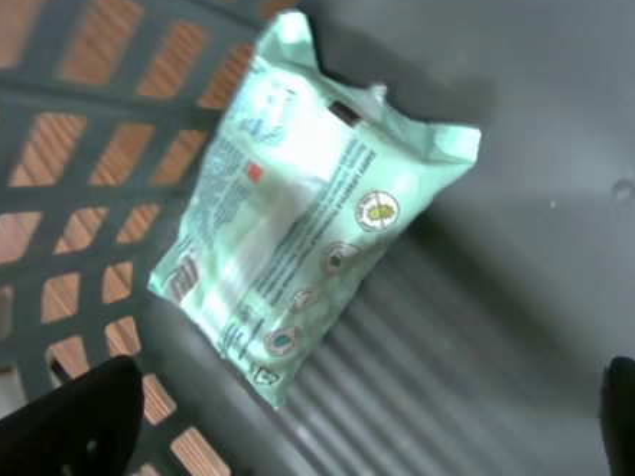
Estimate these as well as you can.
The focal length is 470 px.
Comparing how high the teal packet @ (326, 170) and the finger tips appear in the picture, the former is higher.
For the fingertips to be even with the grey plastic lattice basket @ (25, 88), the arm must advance 0.040m.
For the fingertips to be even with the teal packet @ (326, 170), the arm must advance 0.064m.
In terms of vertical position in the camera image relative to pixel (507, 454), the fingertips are further up.
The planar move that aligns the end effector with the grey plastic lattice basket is 0.079m left and 0.052m up.
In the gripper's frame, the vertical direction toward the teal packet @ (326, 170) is up.
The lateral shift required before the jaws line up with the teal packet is 0.011m left.
